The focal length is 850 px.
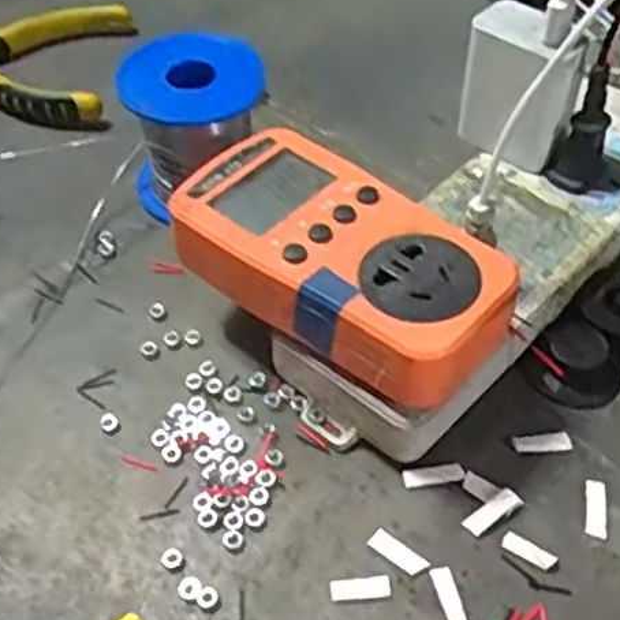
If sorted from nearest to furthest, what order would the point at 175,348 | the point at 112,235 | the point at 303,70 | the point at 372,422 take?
the point at 372,422 → the point at 175,348 → the point at 112,235 → the point at 303,70

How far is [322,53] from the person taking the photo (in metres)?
0.540

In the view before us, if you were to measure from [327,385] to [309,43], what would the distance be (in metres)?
0.286

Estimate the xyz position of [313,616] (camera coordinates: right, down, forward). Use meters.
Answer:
(0.001, 0.105, 0.285)

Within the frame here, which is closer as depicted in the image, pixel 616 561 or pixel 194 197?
pixel 616 561

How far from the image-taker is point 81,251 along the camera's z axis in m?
0.412

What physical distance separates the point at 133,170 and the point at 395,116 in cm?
15.3

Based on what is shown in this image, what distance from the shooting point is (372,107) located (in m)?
0.506

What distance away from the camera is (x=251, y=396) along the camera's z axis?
13.71 inches

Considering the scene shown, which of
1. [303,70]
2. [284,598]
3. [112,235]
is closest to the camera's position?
[284,598]

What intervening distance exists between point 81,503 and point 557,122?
0.860ft

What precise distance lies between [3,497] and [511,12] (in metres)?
0.300

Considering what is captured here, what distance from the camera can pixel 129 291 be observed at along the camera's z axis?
1.295 ft

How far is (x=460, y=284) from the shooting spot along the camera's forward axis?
0.302 meters

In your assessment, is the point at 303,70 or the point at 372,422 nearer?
the point at 372,422

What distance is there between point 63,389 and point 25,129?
0.698 feet

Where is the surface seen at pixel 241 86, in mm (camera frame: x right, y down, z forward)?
(-32, -103, 405)

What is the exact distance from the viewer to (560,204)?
1.273 ft

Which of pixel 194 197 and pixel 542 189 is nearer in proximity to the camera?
pixel 194 197

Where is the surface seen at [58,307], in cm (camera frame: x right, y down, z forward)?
(-11.5, -0.1, 39.2)

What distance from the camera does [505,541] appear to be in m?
0.303

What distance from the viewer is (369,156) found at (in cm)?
46.5

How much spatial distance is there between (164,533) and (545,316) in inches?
6.93
